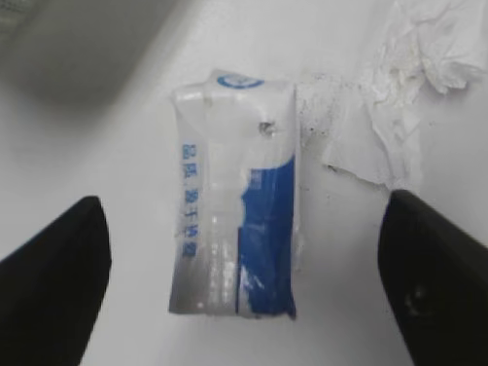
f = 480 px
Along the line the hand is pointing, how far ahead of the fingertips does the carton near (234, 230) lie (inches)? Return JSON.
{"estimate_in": 0.3}

